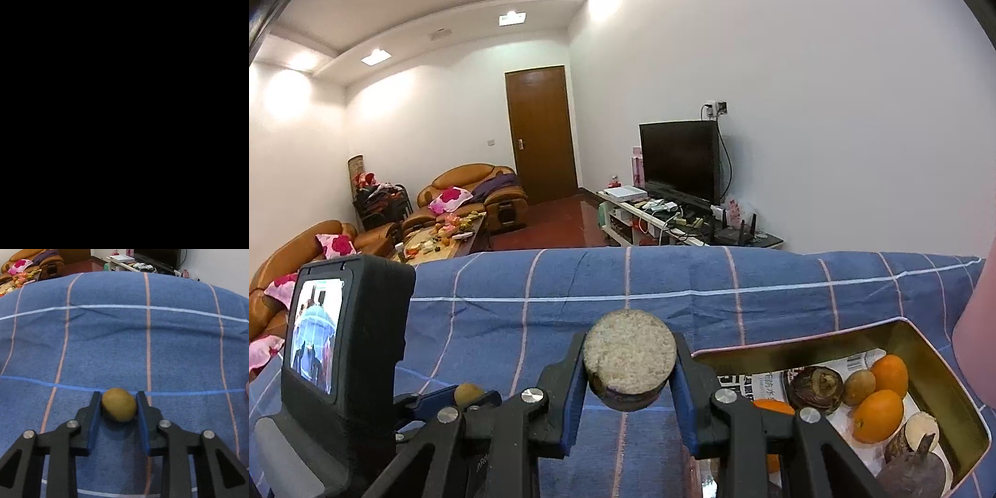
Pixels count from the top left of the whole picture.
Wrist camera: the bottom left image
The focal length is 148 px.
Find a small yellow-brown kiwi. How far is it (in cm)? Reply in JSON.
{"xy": [119, 407], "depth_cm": 10.2}
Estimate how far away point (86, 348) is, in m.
0.154
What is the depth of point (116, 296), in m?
0.153
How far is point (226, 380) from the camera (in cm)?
13.5
